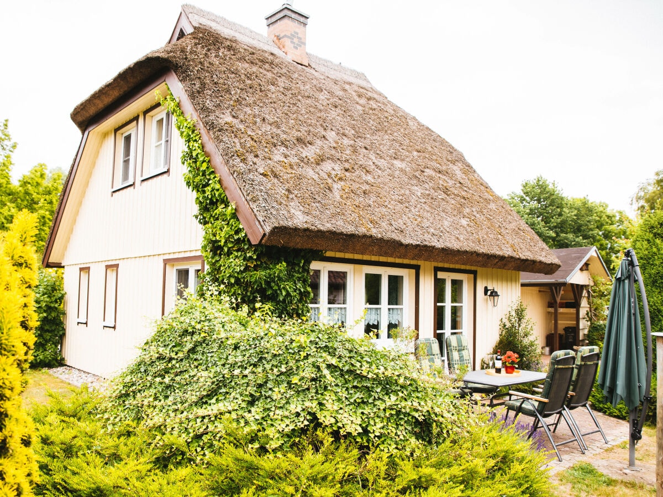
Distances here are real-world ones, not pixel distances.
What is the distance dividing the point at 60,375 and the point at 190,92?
724 centimetres

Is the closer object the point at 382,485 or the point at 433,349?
the point at 382,485

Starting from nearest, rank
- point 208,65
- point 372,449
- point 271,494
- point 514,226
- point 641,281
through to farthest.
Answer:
point 271,494
point 372,449
point 641,281
point 208,65
point 514,226

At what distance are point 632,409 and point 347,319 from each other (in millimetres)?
3929

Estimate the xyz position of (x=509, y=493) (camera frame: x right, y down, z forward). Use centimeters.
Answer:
(122, 169, 325)

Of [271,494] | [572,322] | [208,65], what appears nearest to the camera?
[271,494]

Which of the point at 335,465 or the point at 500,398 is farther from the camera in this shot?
the point at 500,398

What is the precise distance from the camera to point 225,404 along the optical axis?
3.50 metres

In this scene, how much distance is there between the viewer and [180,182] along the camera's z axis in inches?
306

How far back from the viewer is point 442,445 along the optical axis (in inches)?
132

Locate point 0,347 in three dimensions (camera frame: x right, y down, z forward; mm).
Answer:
(-1502, 450, 2148)

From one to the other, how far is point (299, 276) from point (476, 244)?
3.71 m

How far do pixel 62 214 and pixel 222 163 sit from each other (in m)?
7.40

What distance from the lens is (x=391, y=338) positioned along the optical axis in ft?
26.7

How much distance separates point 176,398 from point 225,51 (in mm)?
6438

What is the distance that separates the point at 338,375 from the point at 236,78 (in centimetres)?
583

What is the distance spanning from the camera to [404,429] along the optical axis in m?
3.47

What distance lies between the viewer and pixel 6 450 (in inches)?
85.4

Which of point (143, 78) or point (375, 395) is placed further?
point (143, 78)

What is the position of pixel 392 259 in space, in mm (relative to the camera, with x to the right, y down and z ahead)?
(1045, 184, 8109)

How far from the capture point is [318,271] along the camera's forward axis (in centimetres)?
722

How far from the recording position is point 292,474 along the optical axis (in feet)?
9.47

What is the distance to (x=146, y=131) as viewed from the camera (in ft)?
29.2
